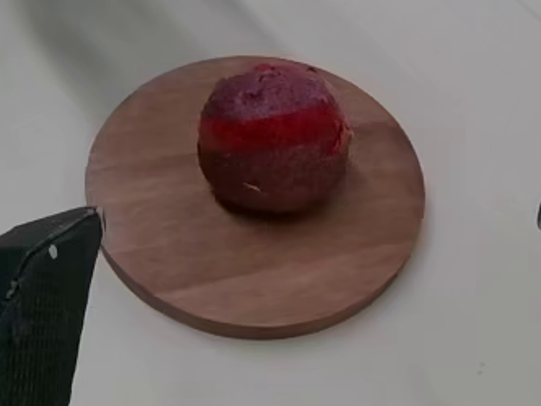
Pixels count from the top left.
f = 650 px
[INFO] farther from camera (point (439, 245) vs point (398, 36)): Point (398, 36).
[INFO] range to point (312, 339): 24 cm.
[INFO] depth to point (225, 344): 24 cm.
[INFO] distance from camera to point (61, 255): 8 cm.
[INFO] dist point (398, 36) to point (61, 255): 30 cm.
[INFO] point (295, 261) distance from lens: 25 cm.
[INFO] Euclidean distance point (225, 344) to point (439, 245): 10 cm.
[INFO] point (171, 251) distance from lens: 25 cm.
